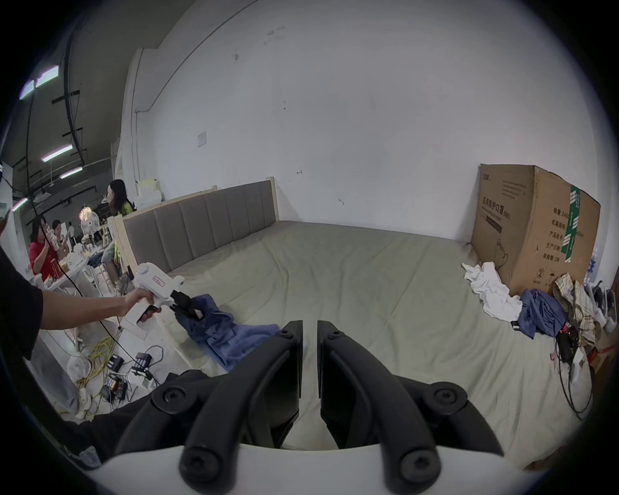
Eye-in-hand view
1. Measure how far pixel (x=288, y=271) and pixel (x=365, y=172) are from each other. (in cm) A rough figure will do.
roughly 83 cm
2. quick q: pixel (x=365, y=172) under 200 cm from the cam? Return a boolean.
true
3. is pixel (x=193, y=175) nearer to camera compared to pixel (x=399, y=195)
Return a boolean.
false
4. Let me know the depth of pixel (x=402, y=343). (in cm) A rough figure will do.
roughly 38 cm
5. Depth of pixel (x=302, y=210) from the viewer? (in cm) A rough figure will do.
roughly 146 cm
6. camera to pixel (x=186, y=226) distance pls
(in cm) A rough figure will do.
roughly 88 cm
